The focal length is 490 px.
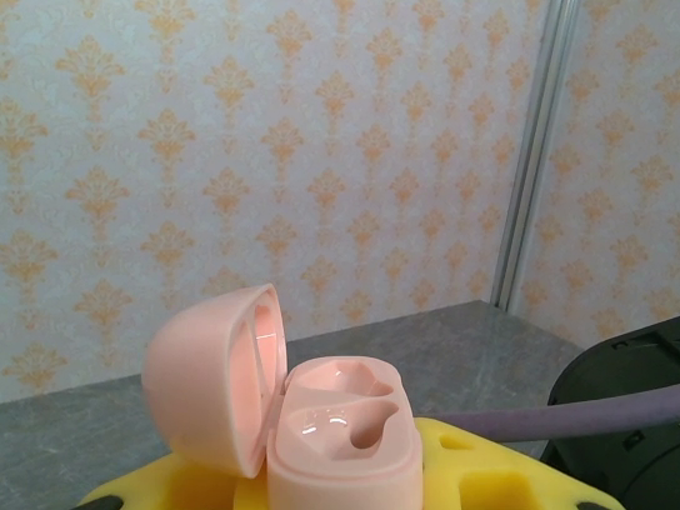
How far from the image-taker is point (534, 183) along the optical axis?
2.872 ft

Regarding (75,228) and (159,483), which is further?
(75,228)

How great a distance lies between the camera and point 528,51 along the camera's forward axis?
0.82 meters

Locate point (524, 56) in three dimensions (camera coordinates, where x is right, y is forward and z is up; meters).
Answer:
(0.305, 0.814, 0.328)

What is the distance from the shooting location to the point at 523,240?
0.91 m

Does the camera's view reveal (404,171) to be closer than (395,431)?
No

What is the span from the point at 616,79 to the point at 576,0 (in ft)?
0.49

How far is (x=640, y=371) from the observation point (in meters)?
0.14

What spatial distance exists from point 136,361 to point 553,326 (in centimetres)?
70.0

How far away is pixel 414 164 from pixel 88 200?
1.486ft

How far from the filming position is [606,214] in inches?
31.20

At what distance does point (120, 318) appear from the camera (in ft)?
1.85

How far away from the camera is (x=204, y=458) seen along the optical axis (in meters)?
0.06

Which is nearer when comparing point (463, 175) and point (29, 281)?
point (29, 281)

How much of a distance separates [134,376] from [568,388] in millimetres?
546

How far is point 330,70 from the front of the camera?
0.62 metres

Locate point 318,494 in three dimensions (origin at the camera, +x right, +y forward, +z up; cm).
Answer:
(-0.2, 5.6, -2.7)

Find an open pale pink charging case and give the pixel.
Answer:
[345,456]
